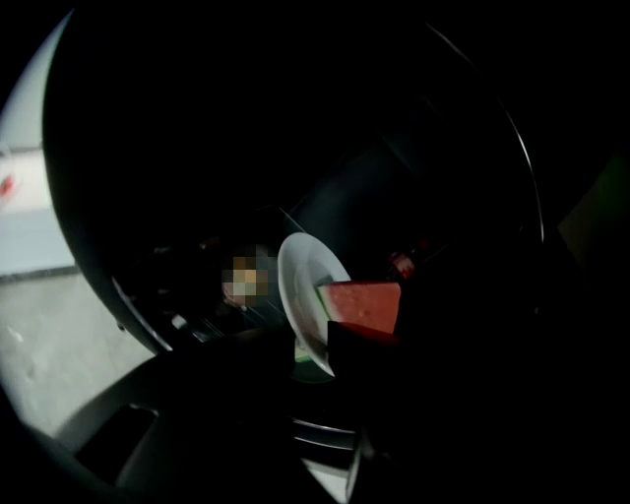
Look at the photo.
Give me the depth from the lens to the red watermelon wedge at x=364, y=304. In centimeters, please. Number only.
11.9

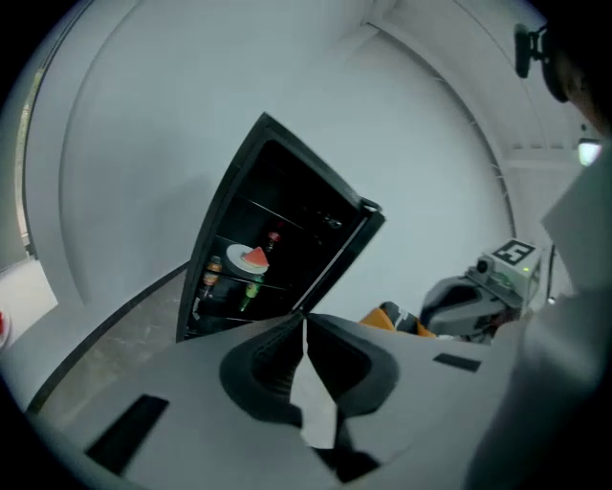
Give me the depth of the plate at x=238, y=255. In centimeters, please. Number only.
43.6

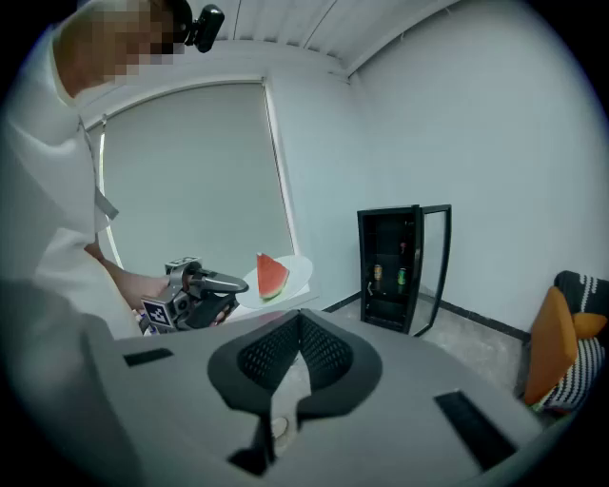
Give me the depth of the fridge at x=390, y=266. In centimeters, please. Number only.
96.4

